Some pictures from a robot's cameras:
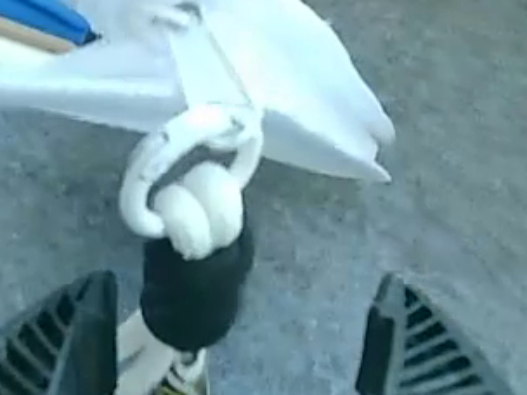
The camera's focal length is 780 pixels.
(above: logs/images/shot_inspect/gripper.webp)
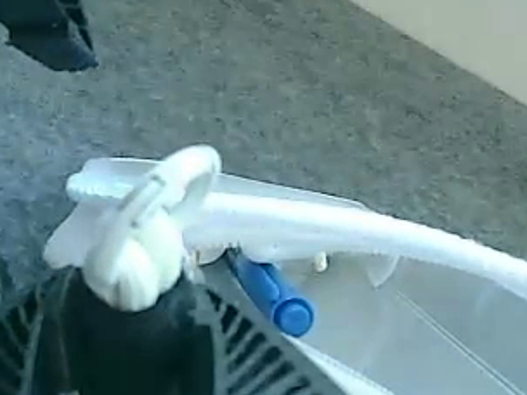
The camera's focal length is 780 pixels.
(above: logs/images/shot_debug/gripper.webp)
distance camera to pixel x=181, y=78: 41.0 centimeters
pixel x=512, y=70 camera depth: 49.1 centimeters
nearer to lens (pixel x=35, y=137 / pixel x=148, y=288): pixel x=148, y=288
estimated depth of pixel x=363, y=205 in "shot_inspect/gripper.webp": 31.4 centimeters
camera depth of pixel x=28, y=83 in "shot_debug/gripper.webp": 36.9 centimeters
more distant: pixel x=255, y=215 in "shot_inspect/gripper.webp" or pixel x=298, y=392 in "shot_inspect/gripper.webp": pixel x=255, y=215 in "shot_inspect/gripper.webp"
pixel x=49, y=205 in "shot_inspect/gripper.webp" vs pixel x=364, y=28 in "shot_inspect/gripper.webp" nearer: pixel x=49, y=205 in "shot_inspect/gripper.webp"
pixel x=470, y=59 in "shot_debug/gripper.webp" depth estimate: 50.0 centimeters
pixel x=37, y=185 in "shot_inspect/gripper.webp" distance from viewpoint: 31.1 centimeters
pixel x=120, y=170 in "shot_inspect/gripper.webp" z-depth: 31.9 centimeters
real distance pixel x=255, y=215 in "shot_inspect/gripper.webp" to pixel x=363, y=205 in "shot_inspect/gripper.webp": 4.2 centimeters
